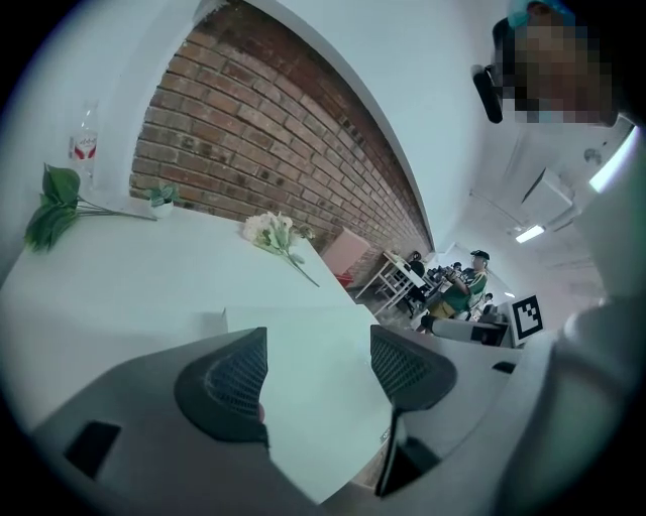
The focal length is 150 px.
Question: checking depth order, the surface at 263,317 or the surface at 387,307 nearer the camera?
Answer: The closer one is the surface at 263,317.

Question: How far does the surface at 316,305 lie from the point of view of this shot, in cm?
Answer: Looks like 38.0 cm.

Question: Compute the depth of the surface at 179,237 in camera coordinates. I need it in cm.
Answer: That's 26.8 cm.

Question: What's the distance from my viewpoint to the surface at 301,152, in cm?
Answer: About 60.2 cm.

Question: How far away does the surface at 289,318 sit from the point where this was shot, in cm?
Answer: Roughly 23.0 cm from the viewpoint.

